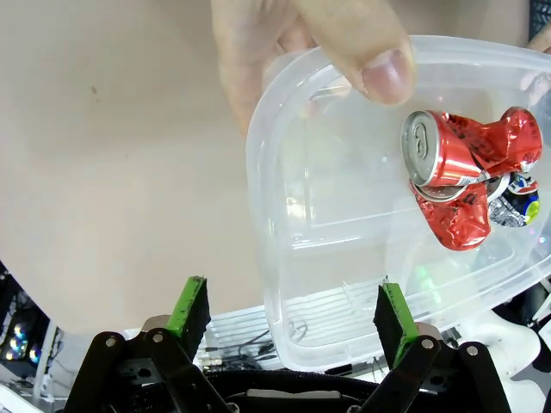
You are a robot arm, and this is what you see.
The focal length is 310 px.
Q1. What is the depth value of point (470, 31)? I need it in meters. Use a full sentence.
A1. The camera sees point (470, 31) at a depth of 0.310m.

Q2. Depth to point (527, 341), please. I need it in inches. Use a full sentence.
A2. In camera coordinates, point (527, 341) has a depth of 21.5in.

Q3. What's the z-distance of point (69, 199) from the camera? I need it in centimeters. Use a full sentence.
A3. From where the picture was taken, point (69, 199) is about 36.2cm away.

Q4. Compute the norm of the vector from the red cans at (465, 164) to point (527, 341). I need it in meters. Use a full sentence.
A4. The Euclidean distance from the red cans at (465, 164) to point (527, 341) measures 0.717m.

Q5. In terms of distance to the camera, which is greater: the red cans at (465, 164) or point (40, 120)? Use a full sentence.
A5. Depth comparison of the red cans at (465, 164) and point (40, 120): the farther is point (40, 120).

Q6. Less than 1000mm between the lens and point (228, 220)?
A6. yes

